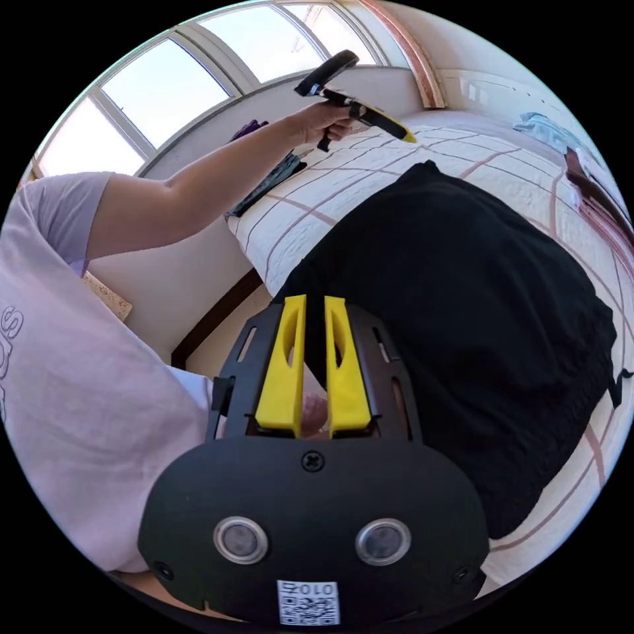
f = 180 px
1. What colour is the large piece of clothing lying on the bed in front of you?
Black
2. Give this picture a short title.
Handling clothes on a bed
3. Depth reading at the point seen at (x=462, y=297)? In cm, please. Just the number.
13.0
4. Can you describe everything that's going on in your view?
A person in a pale top stands beside a bed with a checked cover, holding a black and yellow gripper in an outstretched hand. A black garment lies across the bed, with more clothes or fabric near its edges, and there are bright windows behind. Another black gripper with yellow fingers fills the foreground.
5. Length of the straight line joining point (x=380, y=402) and the point seen at (x=462, y=297)? In cm, please. Just the number.
13.2
